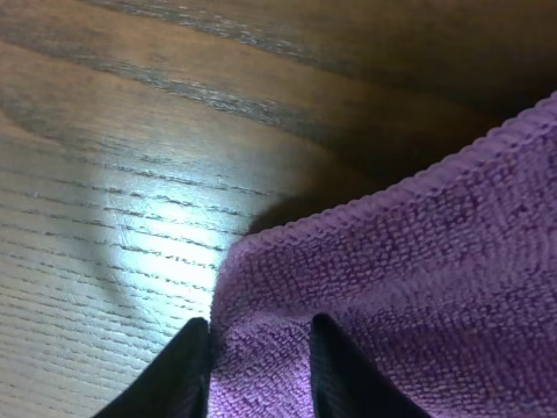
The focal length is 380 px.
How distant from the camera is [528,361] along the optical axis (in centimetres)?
9.1

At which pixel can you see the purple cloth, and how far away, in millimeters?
(443, 267), 84 millimeters

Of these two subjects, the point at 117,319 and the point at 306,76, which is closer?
the point at 306,76

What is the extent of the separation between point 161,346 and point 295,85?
83 millimetres

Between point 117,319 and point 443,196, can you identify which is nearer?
point 443,196

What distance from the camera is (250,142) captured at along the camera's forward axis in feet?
0.287

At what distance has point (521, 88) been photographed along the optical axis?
0.077 meters

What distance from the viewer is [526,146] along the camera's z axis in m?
0.074

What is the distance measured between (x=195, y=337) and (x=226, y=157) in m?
0.042

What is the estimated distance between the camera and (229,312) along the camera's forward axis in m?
0.092

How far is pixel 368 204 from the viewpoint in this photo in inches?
3.27

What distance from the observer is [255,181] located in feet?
0.297

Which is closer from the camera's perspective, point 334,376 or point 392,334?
point 334,376

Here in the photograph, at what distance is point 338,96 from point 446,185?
2.9 cm

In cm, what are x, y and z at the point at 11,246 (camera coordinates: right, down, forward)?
(-8.0, 1.1, 10.7)

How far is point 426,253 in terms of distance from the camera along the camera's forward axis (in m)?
0.083

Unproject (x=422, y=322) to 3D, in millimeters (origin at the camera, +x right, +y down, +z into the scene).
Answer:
(34, 26, 90)

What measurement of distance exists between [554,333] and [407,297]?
0.109ft
